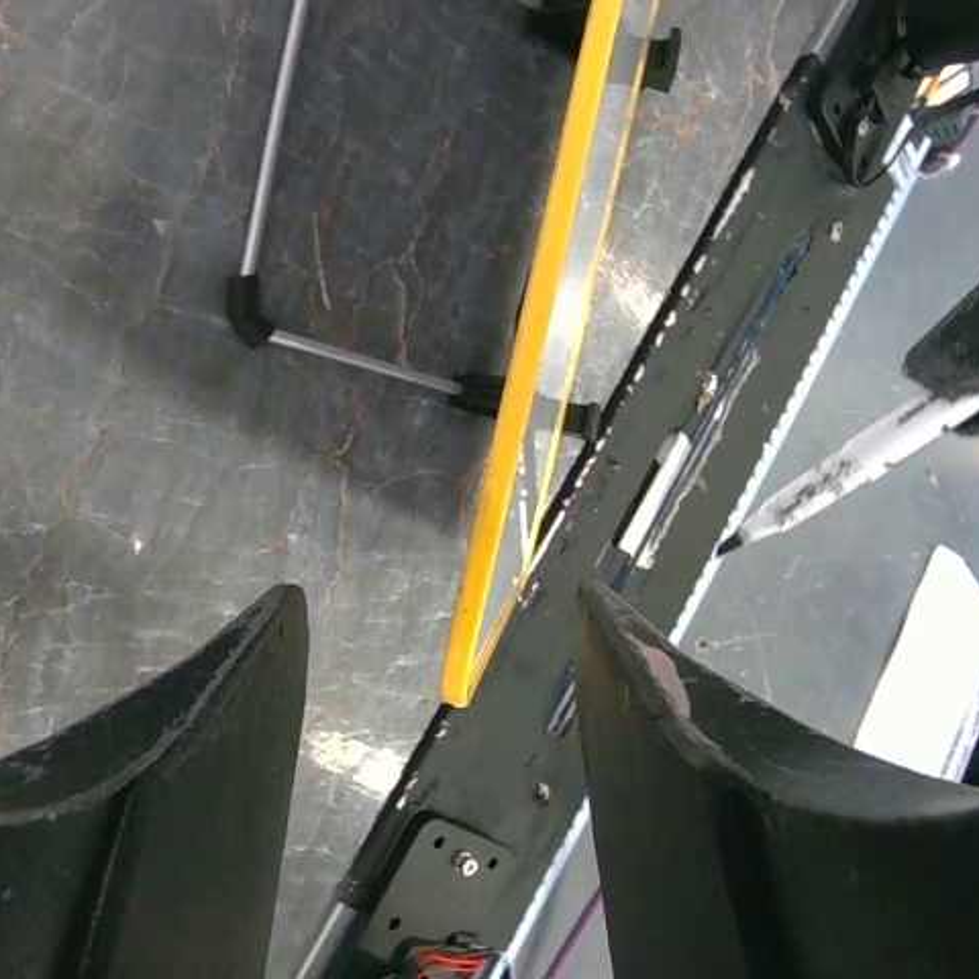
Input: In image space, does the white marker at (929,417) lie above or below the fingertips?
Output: above
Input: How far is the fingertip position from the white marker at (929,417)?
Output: 11.0 centimetres
